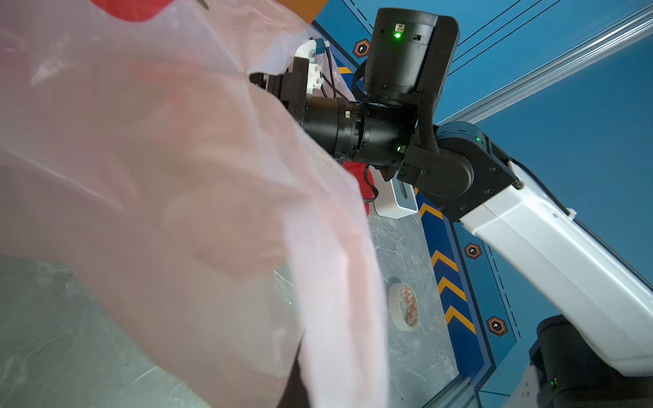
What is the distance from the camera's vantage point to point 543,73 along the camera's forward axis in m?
0.65

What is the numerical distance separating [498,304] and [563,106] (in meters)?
0.55

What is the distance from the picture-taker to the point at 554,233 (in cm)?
17.9

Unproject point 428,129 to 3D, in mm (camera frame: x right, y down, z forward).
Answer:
(88, -53, 183)

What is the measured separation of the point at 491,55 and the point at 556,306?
66.5 cm

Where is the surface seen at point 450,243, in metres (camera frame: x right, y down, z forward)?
(0.442, 0.135, 0.766)

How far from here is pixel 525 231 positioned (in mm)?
186

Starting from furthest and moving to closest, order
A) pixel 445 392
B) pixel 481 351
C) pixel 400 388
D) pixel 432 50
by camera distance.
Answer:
pixel 481 351 → pixel 445 392 → pixel 400 388 → pixel 432 50

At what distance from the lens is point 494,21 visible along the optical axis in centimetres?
53.7

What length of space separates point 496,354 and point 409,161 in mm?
740

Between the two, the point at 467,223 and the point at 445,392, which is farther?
the point at 445,392

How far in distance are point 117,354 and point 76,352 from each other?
1.08 inches

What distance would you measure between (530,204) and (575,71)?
786 millimetres

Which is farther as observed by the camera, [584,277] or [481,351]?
[481,351]

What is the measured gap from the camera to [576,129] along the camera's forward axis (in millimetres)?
610

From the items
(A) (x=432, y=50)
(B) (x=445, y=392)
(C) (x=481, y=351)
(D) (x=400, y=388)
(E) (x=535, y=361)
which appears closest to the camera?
(A) (x=432, y=50)

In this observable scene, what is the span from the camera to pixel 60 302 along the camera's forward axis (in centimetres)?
18.5

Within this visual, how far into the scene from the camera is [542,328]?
260 mm

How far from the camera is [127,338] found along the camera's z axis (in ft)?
0.67

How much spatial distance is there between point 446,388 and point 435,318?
146mm

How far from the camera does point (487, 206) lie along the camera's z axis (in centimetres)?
19.1

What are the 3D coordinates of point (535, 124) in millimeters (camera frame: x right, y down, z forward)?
(637, -207, 671)

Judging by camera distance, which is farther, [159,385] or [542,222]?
[159,385]
